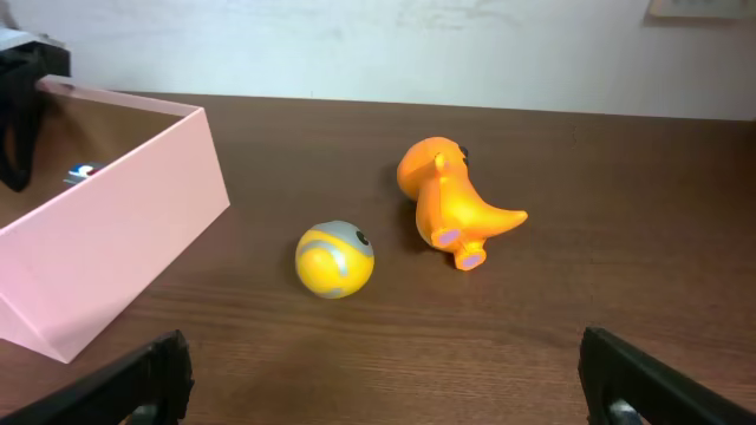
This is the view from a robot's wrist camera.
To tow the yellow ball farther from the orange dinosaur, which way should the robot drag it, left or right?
left

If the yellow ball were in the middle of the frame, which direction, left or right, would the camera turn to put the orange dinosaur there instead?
right

